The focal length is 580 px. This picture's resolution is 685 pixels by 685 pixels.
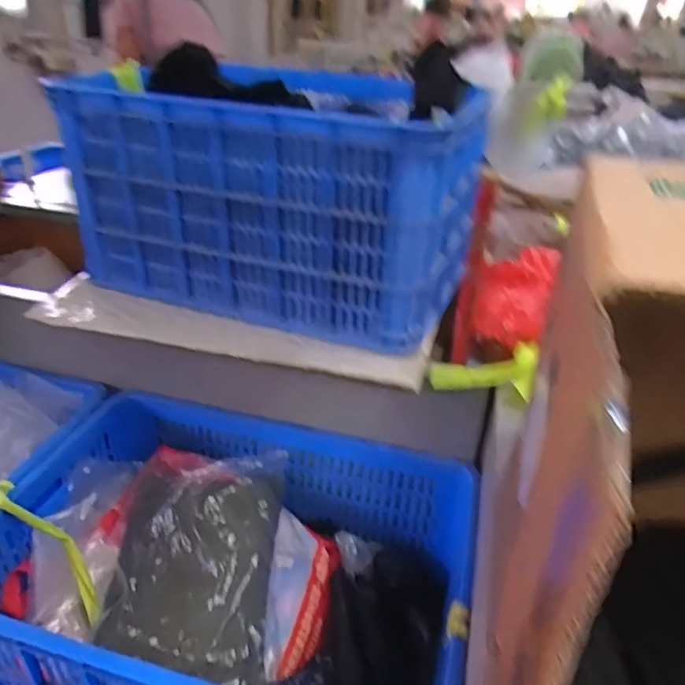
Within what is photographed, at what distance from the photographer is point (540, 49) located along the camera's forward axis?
7.262 ft

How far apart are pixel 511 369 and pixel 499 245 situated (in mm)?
432

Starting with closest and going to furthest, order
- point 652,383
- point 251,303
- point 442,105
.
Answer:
point 652,383 < point 442,105 < point 251,303

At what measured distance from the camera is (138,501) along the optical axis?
87.0cm

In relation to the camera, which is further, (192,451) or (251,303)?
(192,451)

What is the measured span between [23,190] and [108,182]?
0.657 m

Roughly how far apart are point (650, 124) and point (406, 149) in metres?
1.462

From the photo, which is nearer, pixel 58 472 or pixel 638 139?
pixel 58 472

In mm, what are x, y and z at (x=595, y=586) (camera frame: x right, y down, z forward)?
(85, 82, 193)

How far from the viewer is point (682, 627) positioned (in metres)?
0.436

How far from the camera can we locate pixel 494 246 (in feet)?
3.721

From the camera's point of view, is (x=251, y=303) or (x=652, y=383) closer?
(x=652, y=383)

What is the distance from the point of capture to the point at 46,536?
2.481 feet

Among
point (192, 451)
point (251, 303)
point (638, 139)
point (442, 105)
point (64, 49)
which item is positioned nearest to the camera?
point (442, 105)

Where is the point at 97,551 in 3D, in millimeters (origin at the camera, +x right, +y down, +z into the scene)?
(-354, 302, 831)

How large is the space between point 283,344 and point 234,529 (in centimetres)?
27.5

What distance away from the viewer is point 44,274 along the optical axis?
126.8cm

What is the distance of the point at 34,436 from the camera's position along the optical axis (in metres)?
0.958

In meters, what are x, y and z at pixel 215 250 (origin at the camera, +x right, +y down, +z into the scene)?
(-0.184, -0.133, 0.835)

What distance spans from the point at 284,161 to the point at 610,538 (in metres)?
0.643

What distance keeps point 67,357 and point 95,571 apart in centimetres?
32.9

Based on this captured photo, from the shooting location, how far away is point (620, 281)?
31.2 cm

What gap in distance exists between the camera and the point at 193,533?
0.808 m
